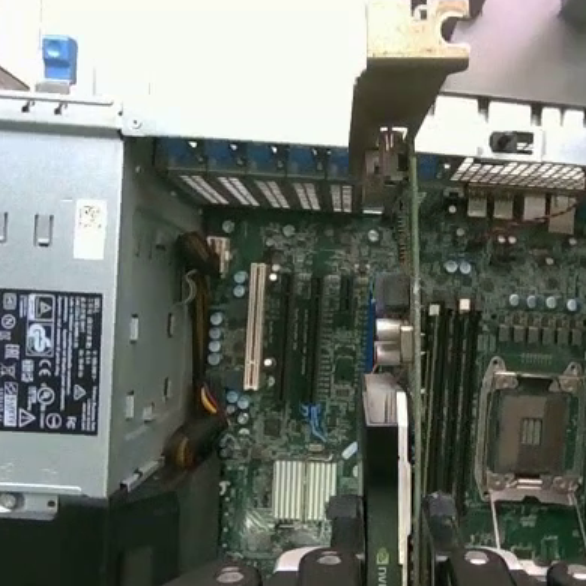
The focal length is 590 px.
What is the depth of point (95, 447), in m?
0.266
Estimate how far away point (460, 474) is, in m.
0.414
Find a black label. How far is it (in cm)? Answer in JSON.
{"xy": [44, 331], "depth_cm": 26.3}
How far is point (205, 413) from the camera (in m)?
0.381
